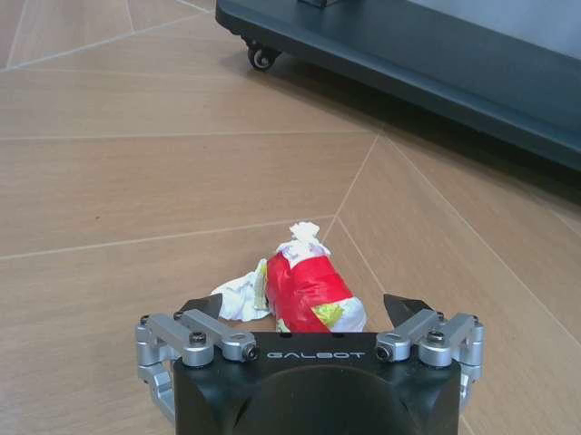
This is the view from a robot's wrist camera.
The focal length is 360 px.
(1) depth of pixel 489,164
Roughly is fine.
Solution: Looks like 19 in.
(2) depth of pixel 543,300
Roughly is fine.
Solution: Looks like 13 in.
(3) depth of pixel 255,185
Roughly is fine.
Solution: Looks like 14 in.
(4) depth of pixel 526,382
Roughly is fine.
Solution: Looks like 10 in.
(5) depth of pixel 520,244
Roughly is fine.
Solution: Looks like 15 in.
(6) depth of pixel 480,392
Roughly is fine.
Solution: Looks like 10 in.
